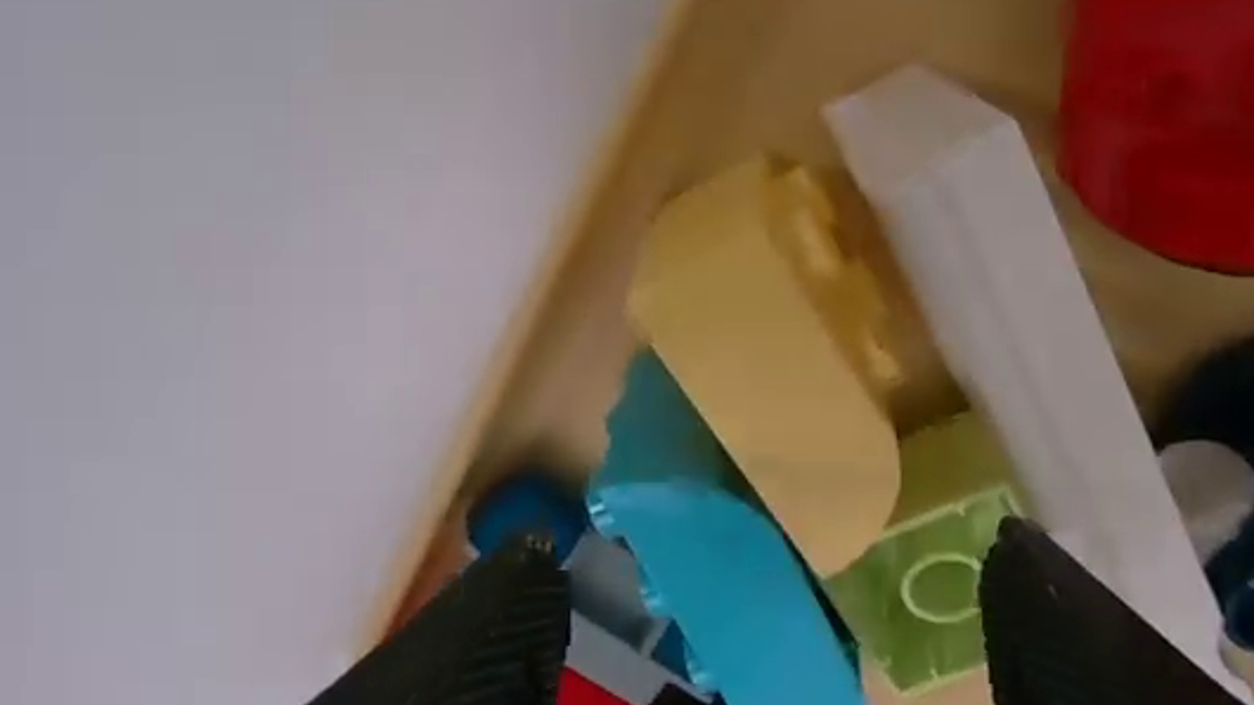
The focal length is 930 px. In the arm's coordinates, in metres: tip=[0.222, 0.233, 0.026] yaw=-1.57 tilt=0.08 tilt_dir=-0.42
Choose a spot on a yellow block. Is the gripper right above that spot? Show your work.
Yellow block: at (751, 367)
Going straight down, the gripper lands at: (764, 456)
Offset right in the image ≈ -0.001 m
Offset up in the image ≈ 0.013 m
Image right, in the arm's axes = (cos(yaw), sin(yaw)) = (cos(-1.57), sin(-1.57)) = (0.001, -1.000)
Image up, in the arm's axes = (-sin(yaw), cos(yaw)) = (1.000, 0.001)
Move = offset right * image right + offset up * image up = -0.001 * (0.001, -1.000) + 0.013 * (1.000, 0.001) = (0.013, 0.001) m
Target = tip + move = (0.222, 0.233) + (0.013, 0.001) = (0.235, 0.234) m
Length of the move = sqrt(0.013^2 + 0.001^2) = 0.013 m
Lined up (within 0.02 m)? 0.013 < 0.02, so yes
